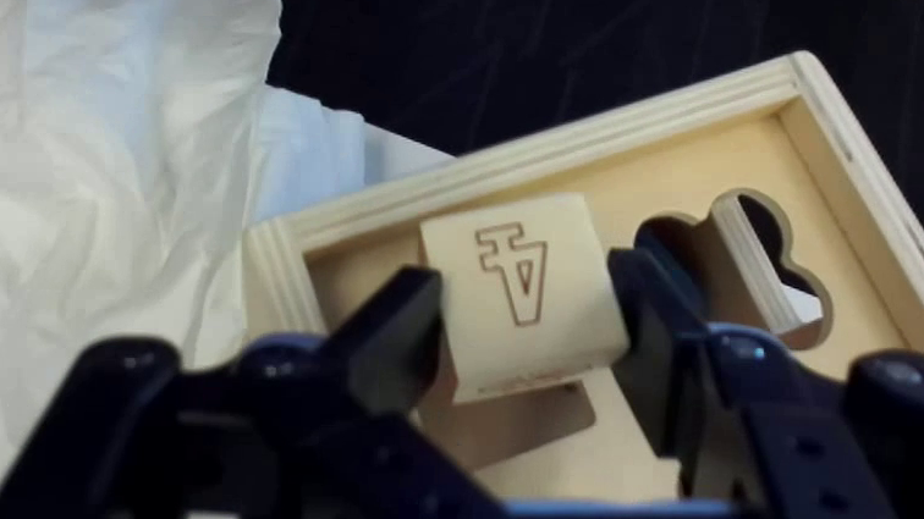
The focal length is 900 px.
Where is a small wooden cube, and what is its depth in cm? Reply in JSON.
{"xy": [504, 250], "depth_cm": 16.3}
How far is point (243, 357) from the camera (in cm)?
12.0
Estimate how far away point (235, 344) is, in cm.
27.4
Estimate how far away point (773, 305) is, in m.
0.208
